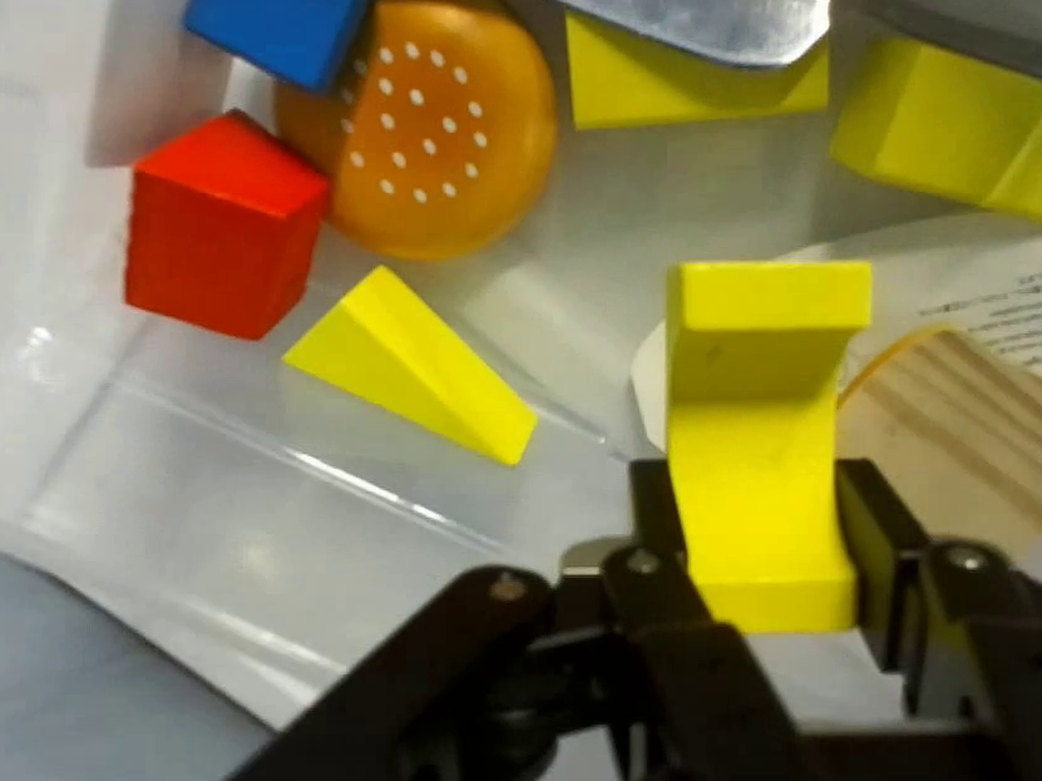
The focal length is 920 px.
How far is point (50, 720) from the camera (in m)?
0.30
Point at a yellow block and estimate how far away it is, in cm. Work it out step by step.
Pixel: (759, 443)
Endpoints: (769, 262), (769, 632)
Apparent size = 632 - 262 = 370 px
Real size ≈ 6.3 cm
Depth = focal length * real size / apparent size = 920 * 6.3 / 370 = 15.7 cm
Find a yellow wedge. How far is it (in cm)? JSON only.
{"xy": [411, 366], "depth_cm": 23.6}
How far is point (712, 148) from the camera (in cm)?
23.9
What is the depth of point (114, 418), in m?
0.31
